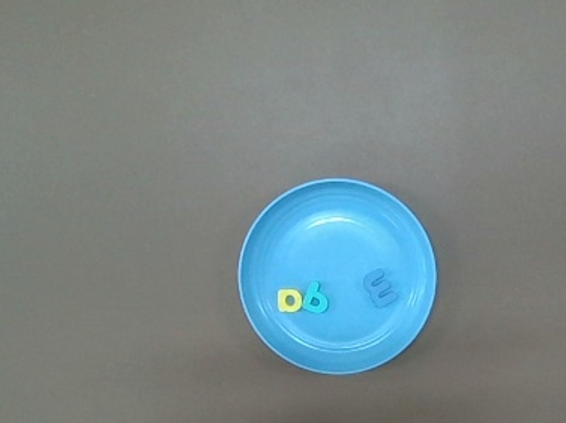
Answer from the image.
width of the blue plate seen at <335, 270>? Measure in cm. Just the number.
19.6
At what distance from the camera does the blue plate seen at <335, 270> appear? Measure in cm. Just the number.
59.9
